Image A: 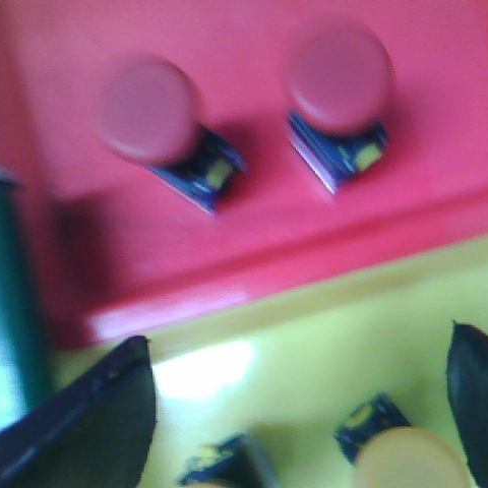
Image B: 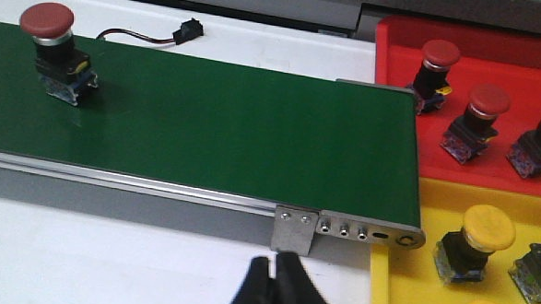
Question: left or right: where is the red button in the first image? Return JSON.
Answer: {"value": "right"}

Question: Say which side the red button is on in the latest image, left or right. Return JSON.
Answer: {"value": "left"}

